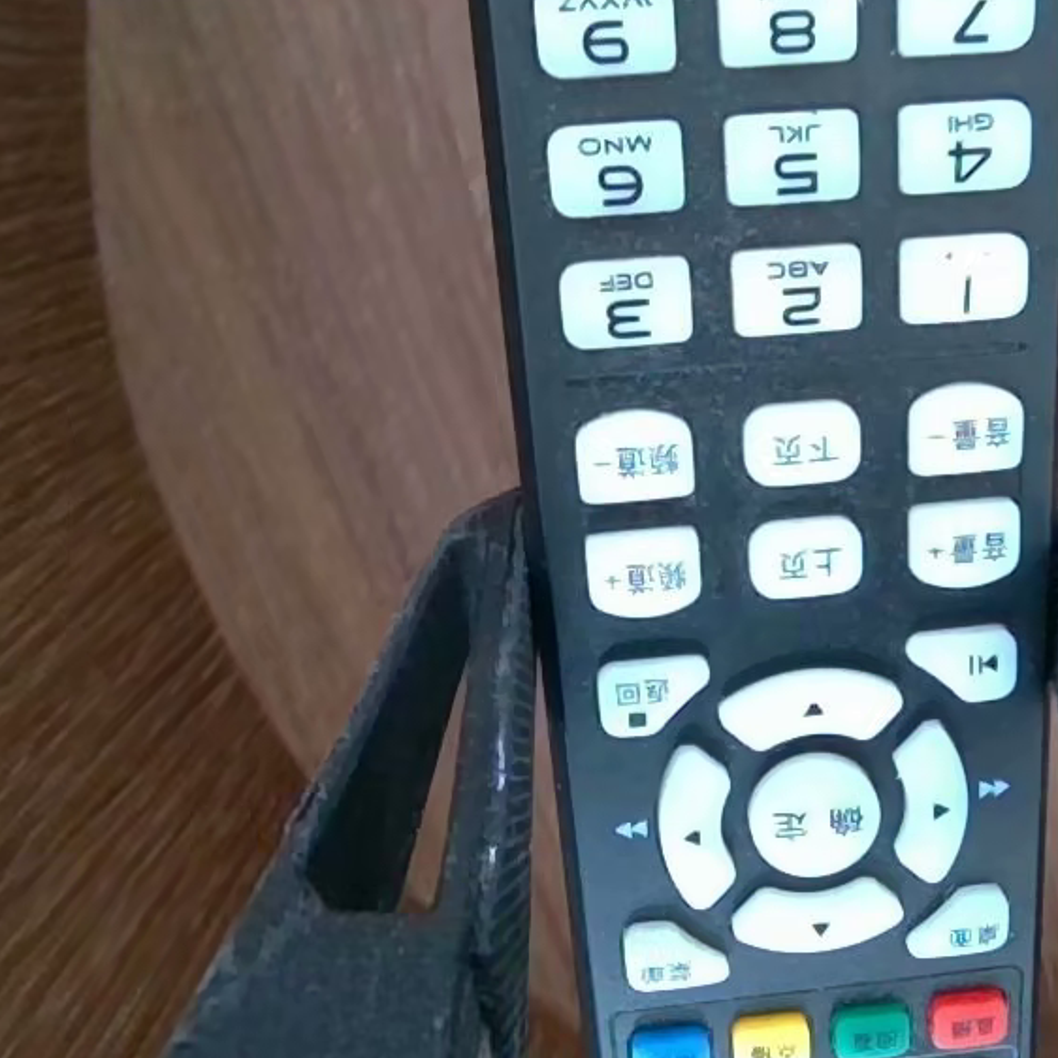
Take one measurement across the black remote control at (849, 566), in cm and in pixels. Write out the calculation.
Actual size ≈ 4.6 cm
Edge pixels: (541, 566), (1049, 566)
Apparent size = 1049 − 541 = 508 px
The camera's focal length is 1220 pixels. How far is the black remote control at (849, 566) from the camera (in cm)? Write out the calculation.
Depth = focal length × actual size / apparent size = 1220 × 4.6 / 508 = 11.0 cm
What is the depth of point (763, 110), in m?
0.10
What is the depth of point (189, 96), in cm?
17.6
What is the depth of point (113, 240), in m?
0.18
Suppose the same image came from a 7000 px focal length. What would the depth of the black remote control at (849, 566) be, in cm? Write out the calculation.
Depth = focal length × actual size / apparent size = 7000 × 4.6 / 508 = 63.4 cm
